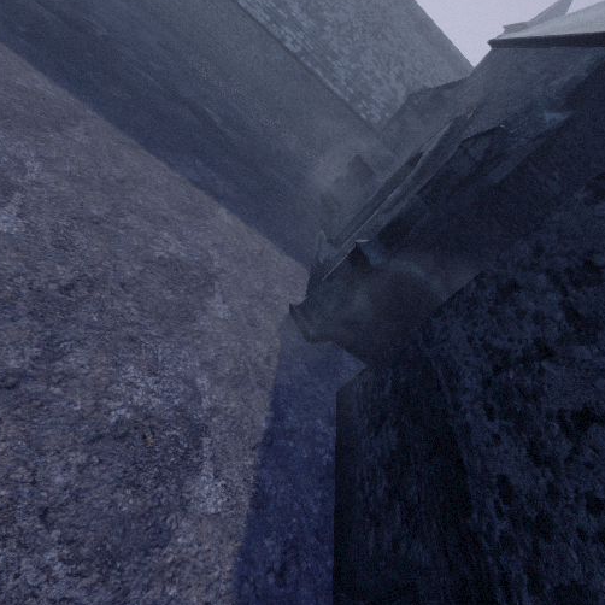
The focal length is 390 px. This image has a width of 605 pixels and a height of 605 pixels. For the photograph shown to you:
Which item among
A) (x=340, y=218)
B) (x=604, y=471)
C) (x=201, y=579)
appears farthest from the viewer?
(x=340, y=218)

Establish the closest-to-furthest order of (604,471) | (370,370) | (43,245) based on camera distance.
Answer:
(604,471), (43,245), (370,370)

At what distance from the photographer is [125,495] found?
4.42 meters

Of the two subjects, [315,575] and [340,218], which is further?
[340,218]

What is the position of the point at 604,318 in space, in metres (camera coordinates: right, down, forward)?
(3.20, 0.17, 3.84)

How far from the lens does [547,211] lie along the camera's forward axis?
7291 mm

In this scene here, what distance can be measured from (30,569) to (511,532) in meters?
4.30

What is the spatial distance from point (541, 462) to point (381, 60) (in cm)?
2264

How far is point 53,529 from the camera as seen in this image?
3.88m

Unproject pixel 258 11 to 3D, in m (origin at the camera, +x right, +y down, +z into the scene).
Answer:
(-2.03, -13.83, 18.14)

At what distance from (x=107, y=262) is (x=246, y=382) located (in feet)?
9.69

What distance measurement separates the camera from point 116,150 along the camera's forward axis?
873 cm

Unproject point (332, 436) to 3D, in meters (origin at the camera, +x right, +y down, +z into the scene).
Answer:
(0.56, 2.41, 6.99)

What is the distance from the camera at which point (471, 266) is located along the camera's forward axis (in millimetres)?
8126

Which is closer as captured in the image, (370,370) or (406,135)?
(370,370)

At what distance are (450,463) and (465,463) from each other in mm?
234

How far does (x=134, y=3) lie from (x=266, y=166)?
10.6 metres

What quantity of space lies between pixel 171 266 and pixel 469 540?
20.3ft

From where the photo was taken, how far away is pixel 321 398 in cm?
750

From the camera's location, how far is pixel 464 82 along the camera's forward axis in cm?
1150

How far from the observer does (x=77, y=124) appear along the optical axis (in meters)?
8.45

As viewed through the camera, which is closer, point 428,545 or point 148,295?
point 428,545

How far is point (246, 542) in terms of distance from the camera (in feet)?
15.9
